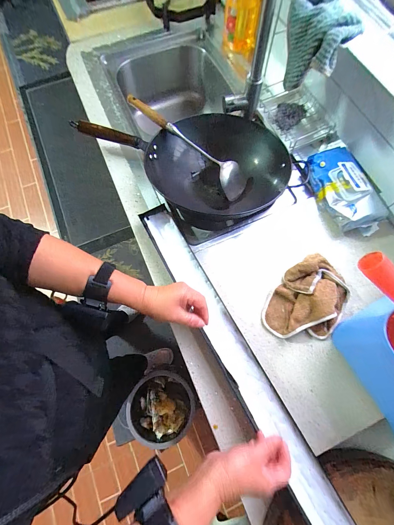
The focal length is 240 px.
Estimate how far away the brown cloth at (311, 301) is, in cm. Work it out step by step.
Endpoints: (329, 262), (277, 337)
True size ≈ 19.4 cm
Apparent size = √((329 - 277)² + (337 - 262)²) = 91 px
Depth = focal length · true size / apparent size = 240 · 19.4 / 91 = 51.2 cm
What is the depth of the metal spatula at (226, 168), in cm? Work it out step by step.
Endpoints: (130, 94), (237, 199)
True size ≈ 41.8 cm
Apparent size = √((237 - 130)² + (199 - 94)²) = 150 px
Depth = focal length · true size / apparent size = 240 · 41.8 / 150 = 66.9 cm
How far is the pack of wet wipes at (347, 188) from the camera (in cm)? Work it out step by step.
Endpoints: (318, 152), (371, 235)
True size ≈ 24.6 cm
Apparent size = √((371 - 318)² + (235 - 152)²) = 98 px
Depth = focal length · true size / apparent size = 240 · 24.6 / 98 = 60.2 cm
